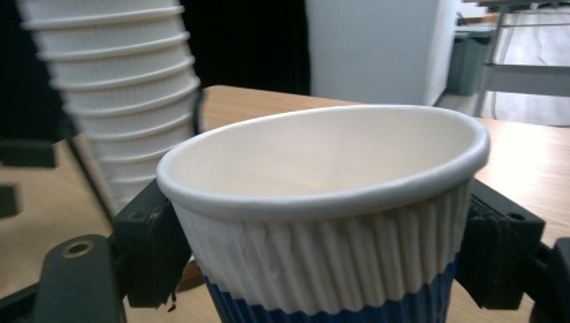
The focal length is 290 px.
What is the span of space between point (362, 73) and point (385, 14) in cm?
33.8

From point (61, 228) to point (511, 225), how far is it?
1.163 ft

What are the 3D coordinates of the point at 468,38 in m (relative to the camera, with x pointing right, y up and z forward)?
(1.256, 0.837, 1.980)

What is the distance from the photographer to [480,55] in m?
1.988

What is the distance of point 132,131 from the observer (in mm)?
164

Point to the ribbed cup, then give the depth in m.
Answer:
(330, 216), 0.045 m

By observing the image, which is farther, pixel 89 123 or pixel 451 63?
pixel 451 63

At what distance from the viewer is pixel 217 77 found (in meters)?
1.436

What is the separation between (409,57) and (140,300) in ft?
5.829

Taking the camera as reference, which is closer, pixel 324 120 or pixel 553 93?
pixel 324 120

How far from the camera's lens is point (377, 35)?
1.622 m

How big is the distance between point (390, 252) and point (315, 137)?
0.213ft

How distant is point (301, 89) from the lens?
195.2 centimetres

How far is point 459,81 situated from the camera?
2125mm

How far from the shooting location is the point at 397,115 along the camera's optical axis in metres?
0.094

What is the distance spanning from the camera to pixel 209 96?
652mm

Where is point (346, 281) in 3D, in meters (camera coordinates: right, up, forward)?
(0.011, -0.021, 0.052)

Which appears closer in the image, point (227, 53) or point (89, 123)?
point (89, 123)
